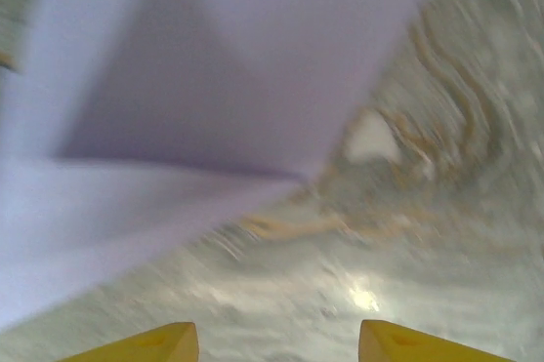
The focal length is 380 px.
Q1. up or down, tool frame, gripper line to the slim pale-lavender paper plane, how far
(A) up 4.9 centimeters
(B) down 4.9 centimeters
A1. (A) up 4.9 centimeters

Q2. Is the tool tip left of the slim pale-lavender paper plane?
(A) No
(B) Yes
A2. (A) No

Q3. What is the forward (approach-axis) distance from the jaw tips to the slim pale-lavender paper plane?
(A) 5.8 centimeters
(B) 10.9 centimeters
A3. (A) 5.8 centimeters

